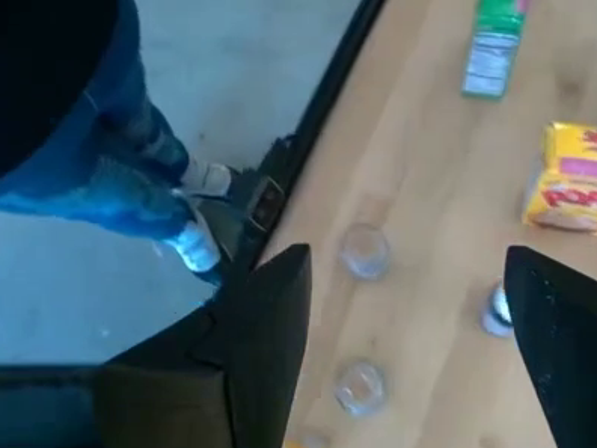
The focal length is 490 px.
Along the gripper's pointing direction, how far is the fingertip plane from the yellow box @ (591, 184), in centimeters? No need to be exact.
23 centimeters along the approach axis.
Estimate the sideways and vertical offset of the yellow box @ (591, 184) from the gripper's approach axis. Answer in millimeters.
To line the gripper up with the yellow box @ (591, 184) in its own frame, it should move 149 millimeters to the right and 67 millimeters down.
